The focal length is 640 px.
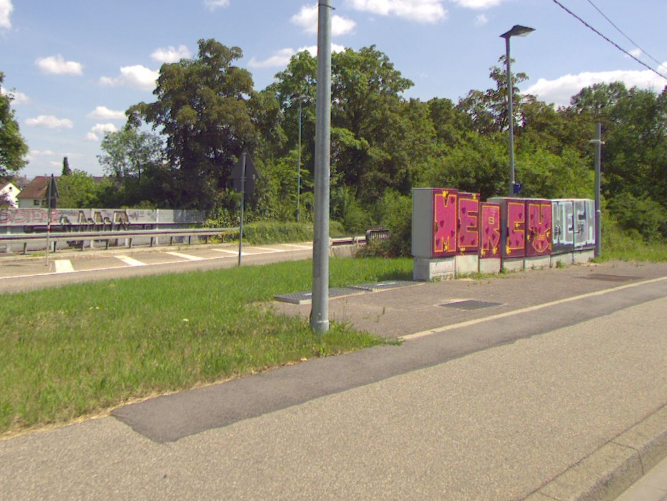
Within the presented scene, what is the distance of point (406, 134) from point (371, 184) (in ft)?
25.0

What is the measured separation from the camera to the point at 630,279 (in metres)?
11.7

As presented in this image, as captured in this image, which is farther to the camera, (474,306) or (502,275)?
(502,275)

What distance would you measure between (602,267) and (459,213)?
4.31 meters

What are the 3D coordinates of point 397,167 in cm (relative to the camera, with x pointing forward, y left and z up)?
(4891, -463, 596)

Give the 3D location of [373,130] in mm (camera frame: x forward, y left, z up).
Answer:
(49229, -2882, 8741)

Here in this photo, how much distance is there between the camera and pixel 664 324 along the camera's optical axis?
25.7 feet

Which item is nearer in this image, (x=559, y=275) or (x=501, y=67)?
(x=559, y=275)

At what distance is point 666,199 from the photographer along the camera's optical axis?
44.7 m

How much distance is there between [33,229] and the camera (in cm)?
2257

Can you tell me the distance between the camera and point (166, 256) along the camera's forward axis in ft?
77.2

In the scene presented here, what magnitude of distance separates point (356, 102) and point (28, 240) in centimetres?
3487

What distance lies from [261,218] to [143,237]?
959cm

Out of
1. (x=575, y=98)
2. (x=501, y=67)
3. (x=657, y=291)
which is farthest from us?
(x=575, y=98)

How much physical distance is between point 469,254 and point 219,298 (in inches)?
214

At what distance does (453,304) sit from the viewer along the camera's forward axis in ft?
27.5

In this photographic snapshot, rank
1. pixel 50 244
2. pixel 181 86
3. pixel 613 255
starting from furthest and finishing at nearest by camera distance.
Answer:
pixel 181 86
pixel 50 244
pixel 613 255

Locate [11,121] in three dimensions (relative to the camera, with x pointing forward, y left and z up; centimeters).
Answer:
(2089, 1133, 434)

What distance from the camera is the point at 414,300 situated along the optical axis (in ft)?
28.0

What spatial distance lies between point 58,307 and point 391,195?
48102 mm

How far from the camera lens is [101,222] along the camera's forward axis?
2538cm

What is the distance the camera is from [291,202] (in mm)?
41015

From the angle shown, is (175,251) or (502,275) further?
(175,251)
